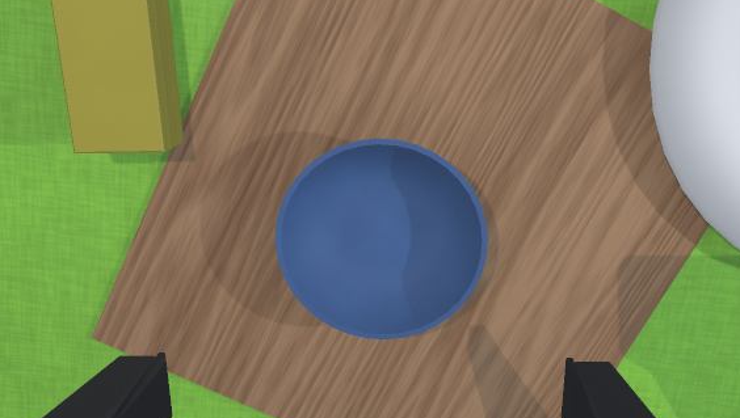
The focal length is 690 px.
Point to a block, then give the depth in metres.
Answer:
[110, 15], 0.332 metres

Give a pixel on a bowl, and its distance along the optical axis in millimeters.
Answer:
[381, 239], 381 millimeters

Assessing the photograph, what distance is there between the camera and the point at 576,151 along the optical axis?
0.362 meters

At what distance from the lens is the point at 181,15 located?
1.188 ft

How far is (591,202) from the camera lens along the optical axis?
370 mm

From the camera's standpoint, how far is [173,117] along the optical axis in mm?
363

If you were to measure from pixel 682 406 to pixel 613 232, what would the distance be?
0.400ft

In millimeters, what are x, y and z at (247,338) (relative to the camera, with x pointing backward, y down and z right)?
(-408, 75, -70)

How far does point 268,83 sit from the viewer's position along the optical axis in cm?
36.6

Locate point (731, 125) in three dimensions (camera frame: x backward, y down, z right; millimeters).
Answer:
(-343, -43, 187)

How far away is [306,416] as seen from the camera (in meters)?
0.420

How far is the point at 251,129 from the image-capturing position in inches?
14.69

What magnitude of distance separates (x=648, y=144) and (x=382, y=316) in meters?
0.170

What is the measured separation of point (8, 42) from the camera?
37.3 centimetres
